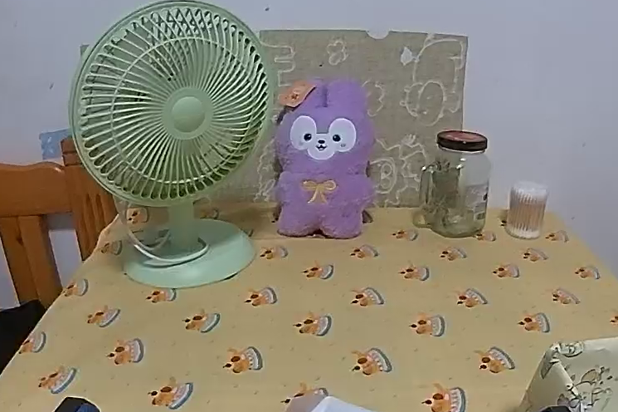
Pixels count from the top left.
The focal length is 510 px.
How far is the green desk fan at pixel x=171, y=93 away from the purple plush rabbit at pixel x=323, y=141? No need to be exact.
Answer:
27 centimetres
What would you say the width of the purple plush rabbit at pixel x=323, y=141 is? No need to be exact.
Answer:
12 centimetres
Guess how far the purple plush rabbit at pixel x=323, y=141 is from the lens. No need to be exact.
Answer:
68 centimetres
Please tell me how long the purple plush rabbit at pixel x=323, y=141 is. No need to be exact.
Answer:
22 centimetres
